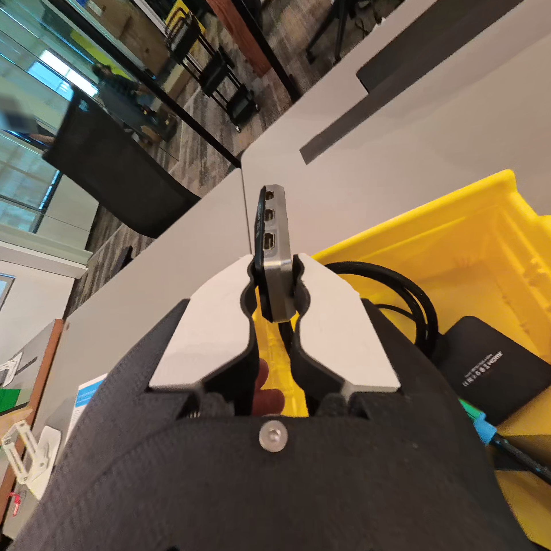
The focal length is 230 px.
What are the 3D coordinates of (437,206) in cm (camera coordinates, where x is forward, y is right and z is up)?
(15.0, 10.5, 4.5)

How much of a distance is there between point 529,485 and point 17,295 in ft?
17.393

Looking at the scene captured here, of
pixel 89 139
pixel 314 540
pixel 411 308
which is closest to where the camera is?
pixel 314 540

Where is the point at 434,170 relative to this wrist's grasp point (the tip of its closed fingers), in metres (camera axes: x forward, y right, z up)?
(0.119, 0.179, 0.108)

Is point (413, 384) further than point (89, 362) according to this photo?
No

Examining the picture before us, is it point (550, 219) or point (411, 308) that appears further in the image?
point (411, 308)

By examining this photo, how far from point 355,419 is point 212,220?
54.9 centimetres

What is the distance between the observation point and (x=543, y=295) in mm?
138

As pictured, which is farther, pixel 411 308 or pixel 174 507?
pixel 411 308

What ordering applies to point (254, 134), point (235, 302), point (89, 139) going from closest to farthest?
point (235, 302), point (89, 139), point (254, 134)

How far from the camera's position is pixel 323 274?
4.18 inches

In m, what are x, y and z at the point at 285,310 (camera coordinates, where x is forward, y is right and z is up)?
(0.116, 0.005, -0.017)

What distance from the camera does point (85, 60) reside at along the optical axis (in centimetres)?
404.0

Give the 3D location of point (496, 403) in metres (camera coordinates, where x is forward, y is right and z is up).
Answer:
(0.166, 0.159, -0.092)

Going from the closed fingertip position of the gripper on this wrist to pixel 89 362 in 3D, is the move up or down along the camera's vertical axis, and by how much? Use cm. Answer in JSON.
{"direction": "down", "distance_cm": 29.8}

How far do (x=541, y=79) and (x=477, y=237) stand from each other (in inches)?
7.86

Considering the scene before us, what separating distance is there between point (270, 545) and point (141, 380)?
0.047 meters

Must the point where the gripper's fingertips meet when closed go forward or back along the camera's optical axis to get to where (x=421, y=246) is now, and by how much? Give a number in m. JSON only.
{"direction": "forward", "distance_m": 0.042}

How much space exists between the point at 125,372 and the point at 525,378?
240 millimetres

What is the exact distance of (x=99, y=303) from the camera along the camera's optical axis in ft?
2.945

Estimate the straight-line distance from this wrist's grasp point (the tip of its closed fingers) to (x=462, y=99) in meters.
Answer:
0.314

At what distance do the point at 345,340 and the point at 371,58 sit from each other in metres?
0.503

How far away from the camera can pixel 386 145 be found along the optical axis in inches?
12.22

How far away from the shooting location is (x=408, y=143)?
0.291m

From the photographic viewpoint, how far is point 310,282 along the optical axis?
4.01 inches

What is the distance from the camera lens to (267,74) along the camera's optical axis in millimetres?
2131

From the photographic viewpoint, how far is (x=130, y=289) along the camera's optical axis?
740 millimetres
